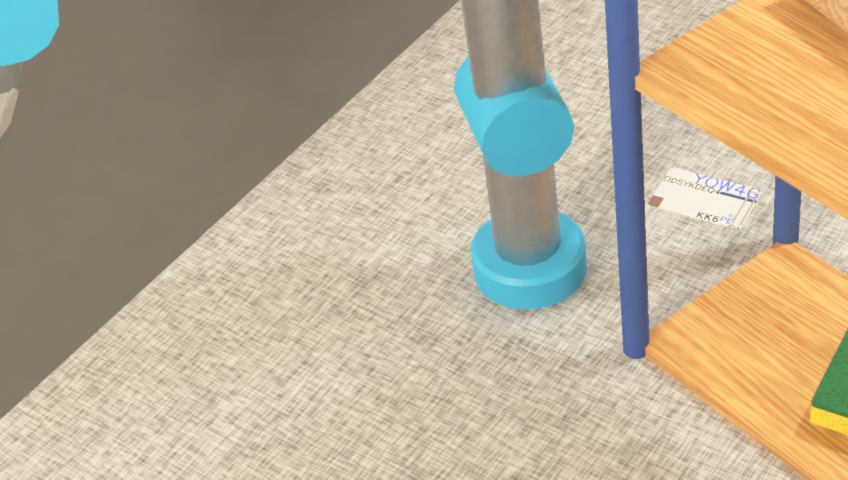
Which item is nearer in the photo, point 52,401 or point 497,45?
point 497,45

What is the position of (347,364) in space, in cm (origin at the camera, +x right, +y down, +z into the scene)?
(-6.2, 10.2, 125.2)

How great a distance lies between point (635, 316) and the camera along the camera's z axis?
118.4cm

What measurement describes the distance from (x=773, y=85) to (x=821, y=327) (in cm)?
27.5

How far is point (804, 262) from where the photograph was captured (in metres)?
1.26

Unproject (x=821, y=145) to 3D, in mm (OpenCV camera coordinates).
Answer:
(248, -59, 956)

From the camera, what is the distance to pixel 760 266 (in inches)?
49.61

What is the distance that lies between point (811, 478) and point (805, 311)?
0.16 m

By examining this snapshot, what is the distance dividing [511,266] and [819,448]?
0.29m

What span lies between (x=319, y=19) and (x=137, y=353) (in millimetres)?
1527

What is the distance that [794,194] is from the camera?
1.24 meters

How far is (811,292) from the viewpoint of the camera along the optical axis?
123.2cm

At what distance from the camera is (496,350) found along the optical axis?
1242 millimetres

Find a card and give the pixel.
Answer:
[705,198]

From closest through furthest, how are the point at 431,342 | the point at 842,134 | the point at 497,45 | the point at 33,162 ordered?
the point at 842,134 < the point at 497,45 < the point at 431,342 < the point at 33,162

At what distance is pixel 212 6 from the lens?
2810 millimetres

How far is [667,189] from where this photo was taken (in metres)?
1.36
